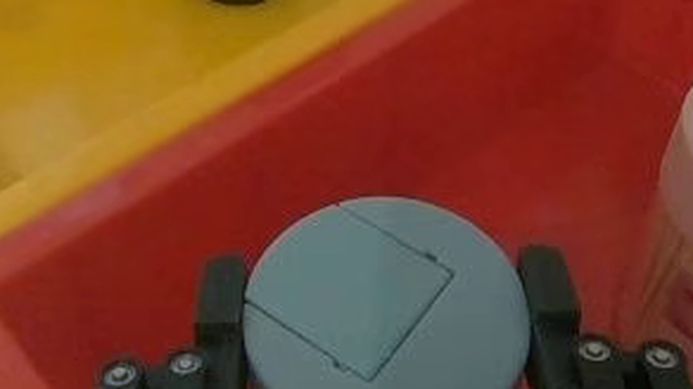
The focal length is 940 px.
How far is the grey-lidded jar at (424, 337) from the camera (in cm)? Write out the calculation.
Real span ≈ 4.7 cm
Edge pixels: (245, 341), (527, 335)
Span in pixels = sqrt((527 - 245)^2 + (341 - 335)^2) = 282 px
Distance = focal length * real span / span in pixels = 940 * 4.7 / 282 = 15.7 cm
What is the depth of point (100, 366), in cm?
21.0
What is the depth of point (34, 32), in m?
0.333
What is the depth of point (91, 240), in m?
0.189
